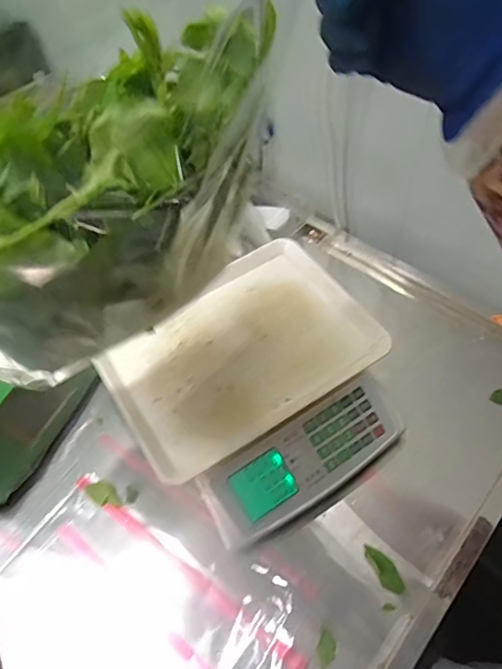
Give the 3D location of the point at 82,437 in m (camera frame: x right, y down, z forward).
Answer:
(-0.200, 0.123, 0.603)

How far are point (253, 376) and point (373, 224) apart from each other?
324 mm

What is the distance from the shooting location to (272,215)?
702 millimetres

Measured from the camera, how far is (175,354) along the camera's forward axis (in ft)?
1.864

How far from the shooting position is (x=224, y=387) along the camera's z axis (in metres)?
0.541

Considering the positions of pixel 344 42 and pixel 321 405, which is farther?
pixel 321 405

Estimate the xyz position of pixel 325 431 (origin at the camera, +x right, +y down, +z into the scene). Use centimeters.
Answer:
(7.9, 10.2, 53.4)

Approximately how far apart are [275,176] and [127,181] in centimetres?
54.7

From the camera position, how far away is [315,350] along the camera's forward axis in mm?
561

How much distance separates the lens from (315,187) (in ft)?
2.387

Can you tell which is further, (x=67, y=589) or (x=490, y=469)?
(x=490, y=469)

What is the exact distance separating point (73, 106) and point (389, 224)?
546 mm

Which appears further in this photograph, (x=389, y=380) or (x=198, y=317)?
(x=389, y=380)

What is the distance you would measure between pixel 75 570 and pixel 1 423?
0.173 m

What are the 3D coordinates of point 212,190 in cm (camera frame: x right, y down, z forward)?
(-2.2, -8.2, 29.1)

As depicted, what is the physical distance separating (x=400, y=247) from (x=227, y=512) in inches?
17.79

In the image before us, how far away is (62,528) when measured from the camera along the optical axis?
545 millimetres

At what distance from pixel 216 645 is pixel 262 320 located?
0.330 meters

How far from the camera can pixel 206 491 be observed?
0.505 metres

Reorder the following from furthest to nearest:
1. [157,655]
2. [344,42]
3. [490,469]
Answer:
[490,469] → [157,655] → [344,42]

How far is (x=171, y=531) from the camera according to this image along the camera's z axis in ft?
1.766

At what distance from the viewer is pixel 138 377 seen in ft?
1.805

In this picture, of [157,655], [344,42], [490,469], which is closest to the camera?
[344,42]
